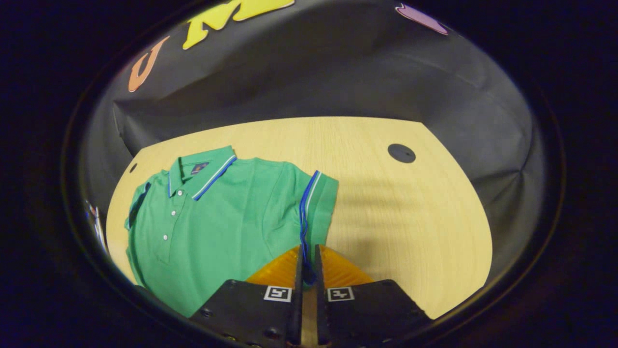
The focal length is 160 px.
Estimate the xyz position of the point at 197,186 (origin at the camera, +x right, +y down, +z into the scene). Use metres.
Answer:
(-0.181, 0.015, 0.201)

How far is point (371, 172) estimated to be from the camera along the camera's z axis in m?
0.211

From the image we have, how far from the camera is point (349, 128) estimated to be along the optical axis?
0.978 feet

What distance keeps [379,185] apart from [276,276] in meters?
0.173

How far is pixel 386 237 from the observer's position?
0.470 ft

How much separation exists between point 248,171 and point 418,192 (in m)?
0.251

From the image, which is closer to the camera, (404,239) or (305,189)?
(404,239)

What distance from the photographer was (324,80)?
280 mm

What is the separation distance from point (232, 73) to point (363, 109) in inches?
13.48

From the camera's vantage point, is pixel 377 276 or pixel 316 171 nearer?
pixel 377 276

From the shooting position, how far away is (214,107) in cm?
34.0

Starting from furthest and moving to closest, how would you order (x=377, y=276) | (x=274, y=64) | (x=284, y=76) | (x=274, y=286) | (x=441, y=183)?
(x=284, y=76), (x=274, y=64), (x=441, y=183), (x=377, y=276), (x=274, y=286)

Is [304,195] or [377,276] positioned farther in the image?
[304,195]

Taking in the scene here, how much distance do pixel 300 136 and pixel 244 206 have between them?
0.591 ft

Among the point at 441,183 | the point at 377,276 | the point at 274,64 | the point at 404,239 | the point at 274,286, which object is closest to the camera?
the point at 274,286

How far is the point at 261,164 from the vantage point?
9.04 inches

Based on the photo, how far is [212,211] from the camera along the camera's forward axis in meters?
0.168

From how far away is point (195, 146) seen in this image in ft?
0.992

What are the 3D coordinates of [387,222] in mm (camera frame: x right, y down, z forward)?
(90, 58, 156)

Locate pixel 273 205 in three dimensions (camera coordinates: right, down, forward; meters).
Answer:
(-0.045, 0.038, 0.180)

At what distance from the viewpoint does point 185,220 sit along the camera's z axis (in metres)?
0.160

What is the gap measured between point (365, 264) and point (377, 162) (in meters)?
0.169
